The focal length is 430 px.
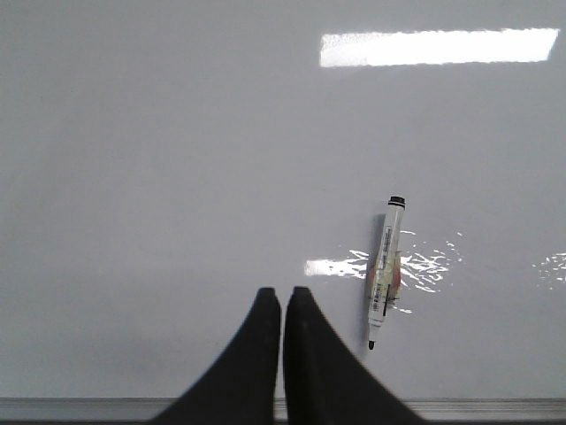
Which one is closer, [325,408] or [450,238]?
[325,408]

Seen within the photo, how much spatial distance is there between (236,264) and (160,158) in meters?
0.126

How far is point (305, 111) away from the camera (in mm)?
437

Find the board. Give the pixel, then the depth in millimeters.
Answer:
[178,177], 421 millimeters

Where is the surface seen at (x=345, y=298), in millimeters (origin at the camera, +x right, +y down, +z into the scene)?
(57, 97, 406)

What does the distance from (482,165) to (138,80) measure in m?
0.351

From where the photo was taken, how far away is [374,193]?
424 millimetres

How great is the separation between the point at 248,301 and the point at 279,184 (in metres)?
0.113

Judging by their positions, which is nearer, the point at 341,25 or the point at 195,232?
the point at 195,232

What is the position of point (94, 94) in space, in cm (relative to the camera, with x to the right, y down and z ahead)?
(-18.7, -9.9, 43.3)

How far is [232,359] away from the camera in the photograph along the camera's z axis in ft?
0.257

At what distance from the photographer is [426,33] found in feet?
1.490

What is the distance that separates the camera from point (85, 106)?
43.0 centimetres

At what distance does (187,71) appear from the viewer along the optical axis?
0.440 m

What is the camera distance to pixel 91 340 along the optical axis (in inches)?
15.41

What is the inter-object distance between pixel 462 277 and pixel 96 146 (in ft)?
1.217

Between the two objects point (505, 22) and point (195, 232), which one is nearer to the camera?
point (195, 232)

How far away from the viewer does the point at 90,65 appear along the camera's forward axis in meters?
0.438
